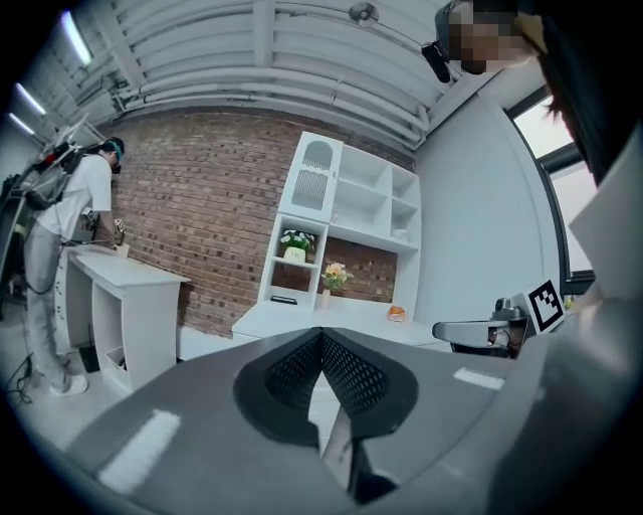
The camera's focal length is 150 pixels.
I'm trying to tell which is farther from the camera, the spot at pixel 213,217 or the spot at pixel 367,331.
the spot at pixel 213,217
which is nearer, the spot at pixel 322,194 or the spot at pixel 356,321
the spot at pixel 356,321
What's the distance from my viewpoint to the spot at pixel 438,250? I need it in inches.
~46 inches
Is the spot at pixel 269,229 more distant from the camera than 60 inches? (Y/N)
N
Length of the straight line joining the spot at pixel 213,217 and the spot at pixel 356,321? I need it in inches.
~48 inches
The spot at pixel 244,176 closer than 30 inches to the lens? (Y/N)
N
